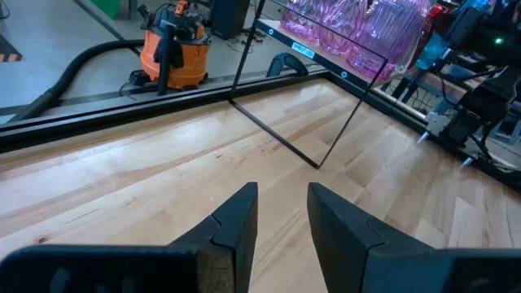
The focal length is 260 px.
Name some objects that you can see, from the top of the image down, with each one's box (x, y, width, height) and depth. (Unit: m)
pink glass vase: [347, 0, 84, 80], 0.326 m
pink glass vase: [319, 0, 48, 55], 0.354 m
orange vacuum cleaner: [130, 1, 81, 94], 1.802 m
black vacuum hose: [158, 25, 15, 71], 1.732 m
black vacuum hose: [8, 40, 136, 82], 1.548 m

